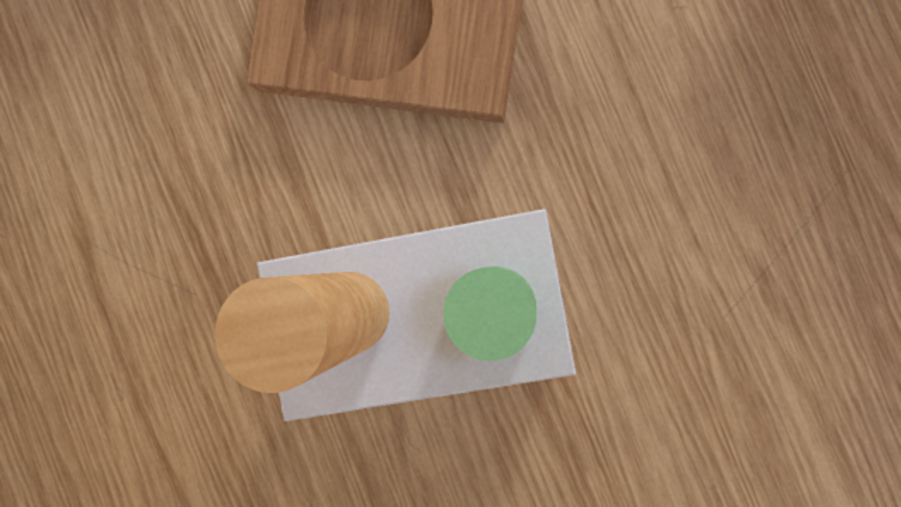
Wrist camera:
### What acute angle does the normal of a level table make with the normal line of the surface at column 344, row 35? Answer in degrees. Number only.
0

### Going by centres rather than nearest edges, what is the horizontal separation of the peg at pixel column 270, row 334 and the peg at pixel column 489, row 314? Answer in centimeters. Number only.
4

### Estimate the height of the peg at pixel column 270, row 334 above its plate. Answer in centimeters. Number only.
5

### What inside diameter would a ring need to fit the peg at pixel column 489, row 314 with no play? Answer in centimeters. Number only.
2

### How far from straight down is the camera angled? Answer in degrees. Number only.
7

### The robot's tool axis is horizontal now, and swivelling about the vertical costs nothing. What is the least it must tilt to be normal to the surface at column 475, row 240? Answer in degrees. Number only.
90

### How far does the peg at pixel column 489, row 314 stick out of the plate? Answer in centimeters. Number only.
2

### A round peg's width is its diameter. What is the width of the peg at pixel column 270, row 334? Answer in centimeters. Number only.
2

